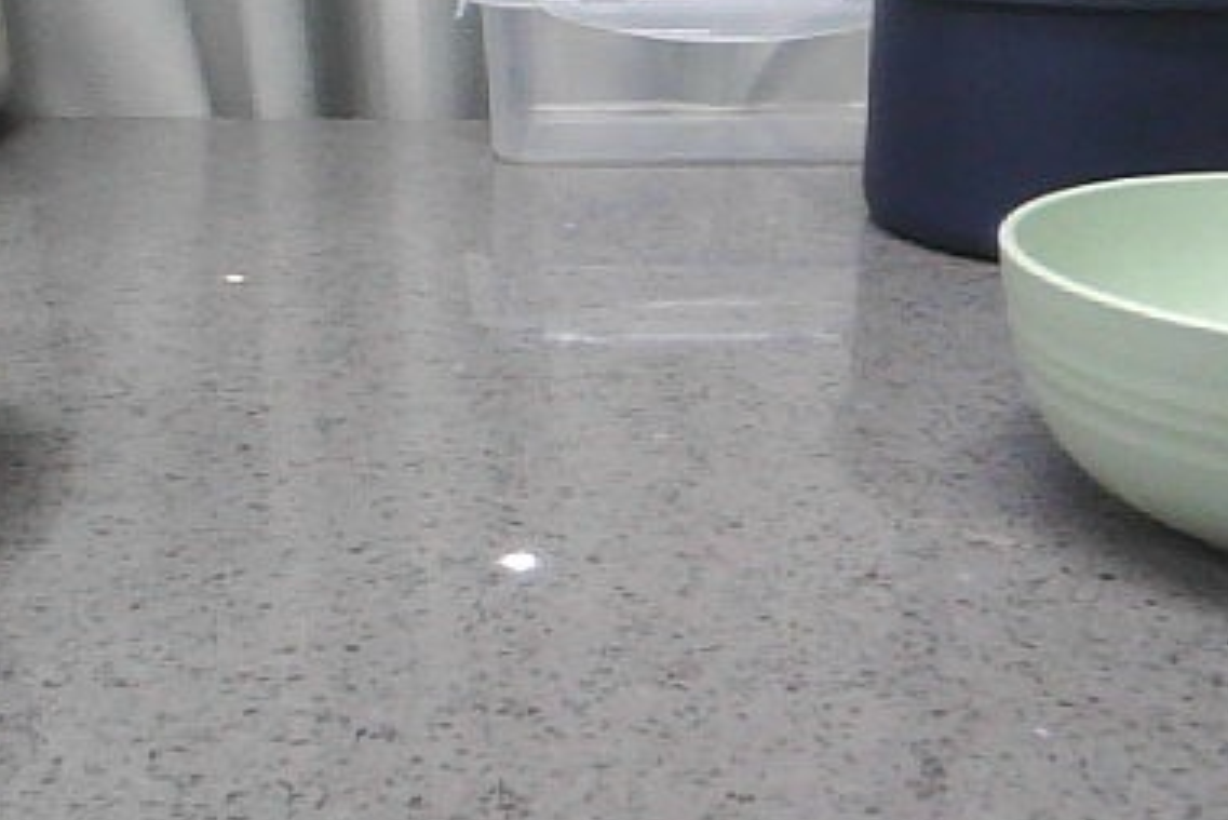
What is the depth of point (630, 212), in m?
0.65
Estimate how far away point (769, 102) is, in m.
0.78
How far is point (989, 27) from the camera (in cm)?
48.6
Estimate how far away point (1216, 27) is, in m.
0.47
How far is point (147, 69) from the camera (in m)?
0.74
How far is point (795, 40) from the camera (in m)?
0.77
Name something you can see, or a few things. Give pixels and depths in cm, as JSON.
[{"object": "clear plastic food container", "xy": [701, 53], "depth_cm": 81.5}, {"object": "blue saucepan with handle", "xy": [1077, 37], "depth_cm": 47.3}]
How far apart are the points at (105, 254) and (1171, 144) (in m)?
0.51
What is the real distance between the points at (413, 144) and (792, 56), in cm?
18.8
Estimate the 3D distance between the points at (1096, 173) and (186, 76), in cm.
45.1
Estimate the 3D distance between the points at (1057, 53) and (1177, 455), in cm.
23.7
